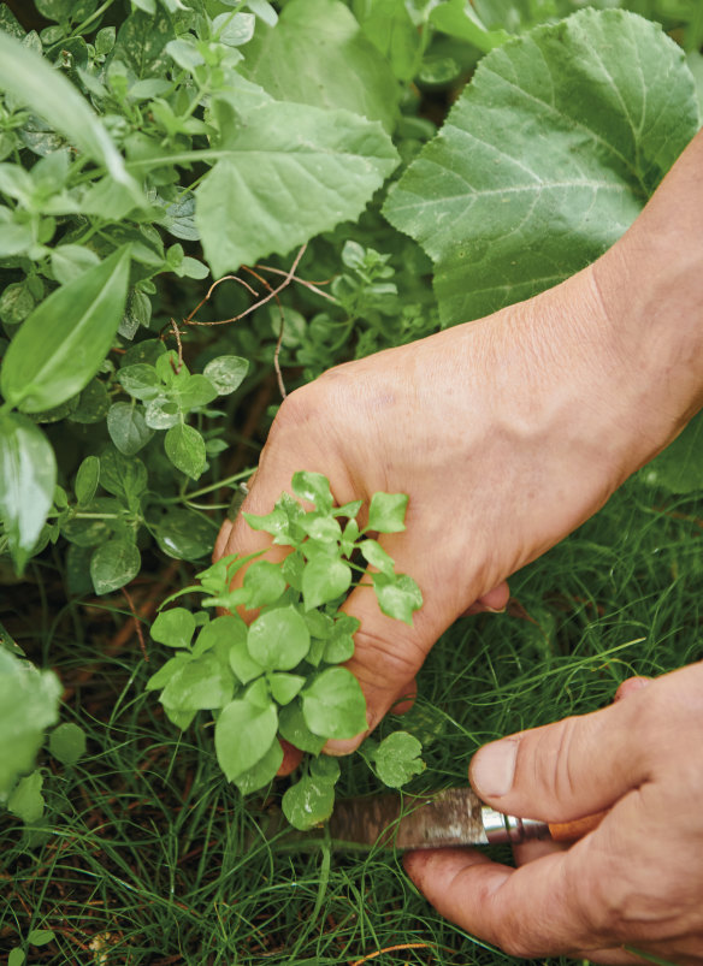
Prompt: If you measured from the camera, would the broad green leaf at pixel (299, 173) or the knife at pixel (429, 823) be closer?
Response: Closer: the broad green leaf

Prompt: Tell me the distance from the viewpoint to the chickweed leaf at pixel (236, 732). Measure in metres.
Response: Roughly 0.248 m from the viewpoint.

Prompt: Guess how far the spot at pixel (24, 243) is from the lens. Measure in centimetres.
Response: Maybe 23.8 cm.

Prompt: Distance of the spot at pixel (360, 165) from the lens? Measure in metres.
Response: Maybe 0.263 m.

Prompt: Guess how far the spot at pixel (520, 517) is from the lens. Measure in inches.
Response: The depth is 11.5 in.

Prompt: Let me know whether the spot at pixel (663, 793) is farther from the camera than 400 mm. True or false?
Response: false

